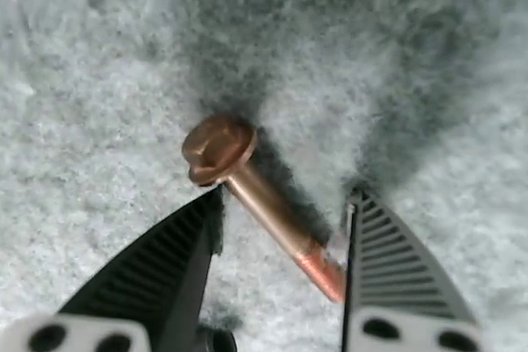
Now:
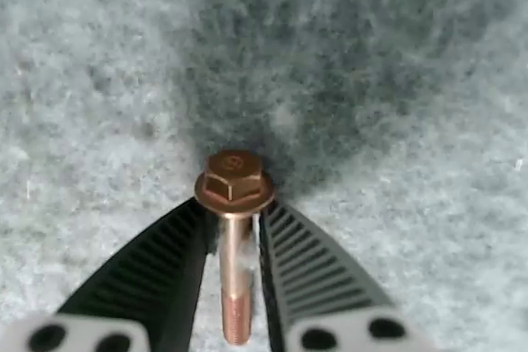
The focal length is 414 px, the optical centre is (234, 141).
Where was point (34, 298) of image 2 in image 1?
[63, 249]
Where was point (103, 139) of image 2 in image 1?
[107, 66]
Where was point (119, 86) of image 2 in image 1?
[115, 1]
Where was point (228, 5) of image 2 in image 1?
out of view
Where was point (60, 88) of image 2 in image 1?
[56, 13]
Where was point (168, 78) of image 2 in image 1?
out of view
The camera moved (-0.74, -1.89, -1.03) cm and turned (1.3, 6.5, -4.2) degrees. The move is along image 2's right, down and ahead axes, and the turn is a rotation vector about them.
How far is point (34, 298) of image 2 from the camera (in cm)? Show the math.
Same point in image 1: (63, 249)
Lens distortion: small
Corrected for the turn = (63, 249) rotated by (-1.3, -6.5, 4.2) degrees = (-5, 250)
Disparity in y = 250 − 298 = -48 px
Pixels from centre = 250 − 141 = 109 px
Depth = (focal length × move down − pixels from centre × move ahead) / disparity = (414 × (-1.89) − 109 × (-1.03)) / (-48) = (-782.46 − (-112.27)) / (-48) = -670.19 / (-48) = 14.0 cm
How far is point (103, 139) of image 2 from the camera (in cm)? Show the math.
Same point in image 1: (107, 66)
Lens distortion: small
Corrected for the turn = (107, 66) rotated by (-1.3, -6.5, 4.2) degrees = (60, 62)
Disparity in y = 62 − 139 = -77 px
Pixels from centre = 62 − 141 = -79 px
Depth = (focal length × move down − pixels from centre × move ahead) / disparity = (414 × (-1.89) − (-79) × (-1.03)) / (-77) = (-782.46 − 81.37) / (-77) = -863.83 / (-77) = 11.2 cm
